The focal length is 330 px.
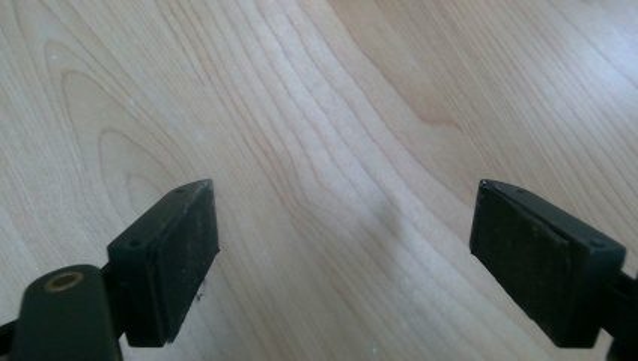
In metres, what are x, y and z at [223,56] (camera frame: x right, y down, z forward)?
(-0.041, -0.053, 0.141)

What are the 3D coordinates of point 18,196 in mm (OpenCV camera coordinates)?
(-118, 6, 128)

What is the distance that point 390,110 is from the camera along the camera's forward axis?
0.143 metres

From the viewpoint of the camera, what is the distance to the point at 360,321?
13.2cm

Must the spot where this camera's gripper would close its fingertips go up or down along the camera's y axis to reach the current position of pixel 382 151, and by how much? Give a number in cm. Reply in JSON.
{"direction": "up", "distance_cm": 1.9}

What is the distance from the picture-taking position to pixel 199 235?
86 mm

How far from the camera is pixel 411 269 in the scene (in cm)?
13.6

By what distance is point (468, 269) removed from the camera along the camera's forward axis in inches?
5.41

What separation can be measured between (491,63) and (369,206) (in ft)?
0.288

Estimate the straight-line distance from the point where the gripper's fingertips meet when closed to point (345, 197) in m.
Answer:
0.025

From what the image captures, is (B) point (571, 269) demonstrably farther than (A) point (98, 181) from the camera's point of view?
No

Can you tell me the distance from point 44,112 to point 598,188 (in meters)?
0.240

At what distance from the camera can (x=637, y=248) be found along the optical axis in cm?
14.4

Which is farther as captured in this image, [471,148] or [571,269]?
[471,148]

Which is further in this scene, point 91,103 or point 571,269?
point 91,103

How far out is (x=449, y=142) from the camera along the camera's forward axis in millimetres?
143

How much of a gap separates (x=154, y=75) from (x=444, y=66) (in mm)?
127

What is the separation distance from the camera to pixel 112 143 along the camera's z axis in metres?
0.133

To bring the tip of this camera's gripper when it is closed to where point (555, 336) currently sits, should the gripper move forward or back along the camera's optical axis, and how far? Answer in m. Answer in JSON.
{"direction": "back", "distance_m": 0.043}

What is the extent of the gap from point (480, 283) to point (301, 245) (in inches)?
3.03

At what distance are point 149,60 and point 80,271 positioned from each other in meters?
0.104

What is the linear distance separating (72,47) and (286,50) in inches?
3.52

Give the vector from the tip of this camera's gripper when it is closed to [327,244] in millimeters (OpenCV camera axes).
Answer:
(-5, 20, 22)

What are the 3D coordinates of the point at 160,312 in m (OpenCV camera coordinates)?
(-0.033, 0.027, 0.067)

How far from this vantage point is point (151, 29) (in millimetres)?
140
